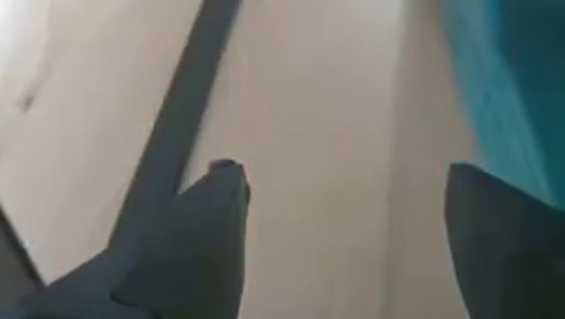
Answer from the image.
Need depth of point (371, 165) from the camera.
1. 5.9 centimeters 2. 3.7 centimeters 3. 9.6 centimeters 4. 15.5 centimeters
4
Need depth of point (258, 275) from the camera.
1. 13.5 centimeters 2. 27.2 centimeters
1
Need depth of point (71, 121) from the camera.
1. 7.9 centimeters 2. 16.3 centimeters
2
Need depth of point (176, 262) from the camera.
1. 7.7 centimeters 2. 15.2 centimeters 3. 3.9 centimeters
1
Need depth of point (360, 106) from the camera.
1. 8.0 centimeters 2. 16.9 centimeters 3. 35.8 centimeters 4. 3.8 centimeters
2
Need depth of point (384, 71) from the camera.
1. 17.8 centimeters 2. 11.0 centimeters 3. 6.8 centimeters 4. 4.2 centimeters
1
